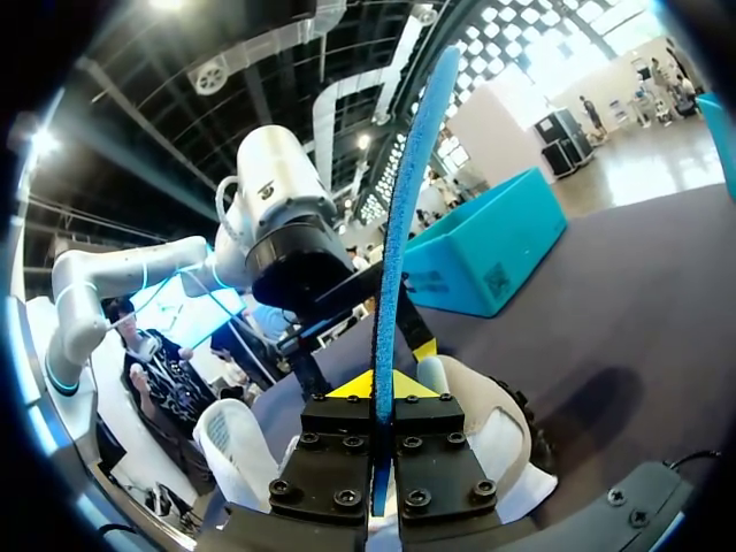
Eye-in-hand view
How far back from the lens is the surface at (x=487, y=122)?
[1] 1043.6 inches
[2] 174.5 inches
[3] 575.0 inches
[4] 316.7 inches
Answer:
2
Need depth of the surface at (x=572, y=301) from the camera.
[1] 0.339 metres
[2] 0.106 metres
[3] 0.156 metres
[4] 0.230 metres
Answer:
4
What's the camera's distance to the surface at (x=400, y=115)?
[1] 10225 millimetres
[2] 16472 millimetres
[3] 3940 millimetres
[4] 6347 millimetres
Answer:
4
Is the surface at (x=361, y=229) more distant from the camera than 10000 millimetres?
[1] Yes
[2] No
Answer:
2
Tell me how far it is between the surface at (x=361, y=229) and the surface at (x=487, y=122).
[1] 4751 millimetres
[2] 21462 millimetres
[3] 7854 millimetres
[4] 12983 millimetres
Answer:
1
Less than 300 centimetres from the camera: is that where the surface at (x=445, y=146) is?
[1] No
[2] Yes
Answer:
1
